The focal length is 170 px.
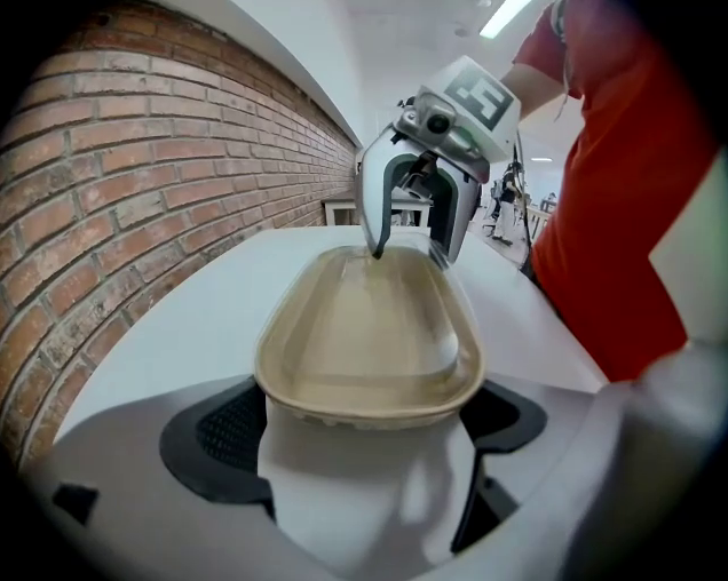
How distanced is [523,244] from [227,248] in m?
3.662

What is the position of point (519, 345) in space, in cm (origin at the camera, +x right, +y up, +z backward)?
(14.1, -5.1, -12.2)

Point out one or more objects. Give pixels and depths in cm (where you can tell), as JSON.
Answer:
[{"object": "brick wall", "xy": [123, 204]}, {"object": "tray", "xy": [365, 340], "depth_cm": 12.4}]

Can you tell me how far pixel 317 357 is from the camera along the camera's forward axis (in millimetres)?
115

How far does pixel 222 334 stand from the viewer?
148 mm

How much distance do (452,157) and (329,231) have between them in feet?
1.151

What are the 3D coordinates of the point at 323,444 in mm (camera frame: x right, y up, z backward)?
(-25, -95, -84)

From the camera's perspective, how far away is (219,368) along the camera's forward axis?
4.55 inches

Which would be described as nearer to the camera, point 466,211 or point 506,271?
point 466,211

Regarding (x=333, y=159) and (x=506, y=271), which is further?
(x=333, y=159)

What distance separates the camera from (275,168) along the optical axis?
62.8 cm

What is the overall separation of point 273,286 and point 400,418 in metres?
0.221

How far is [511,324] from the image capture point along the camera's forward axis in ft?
0.478

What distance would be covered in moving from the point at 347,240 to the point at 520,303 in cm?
32.8

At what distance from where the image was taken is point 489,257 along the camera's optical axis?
283 mm

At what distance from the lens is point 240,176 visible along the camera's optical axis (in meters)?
0.453

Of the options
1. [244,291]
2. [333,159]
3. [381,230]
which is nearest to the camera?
[381,230]

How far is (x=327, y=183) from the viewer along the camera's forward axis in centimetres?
131.8
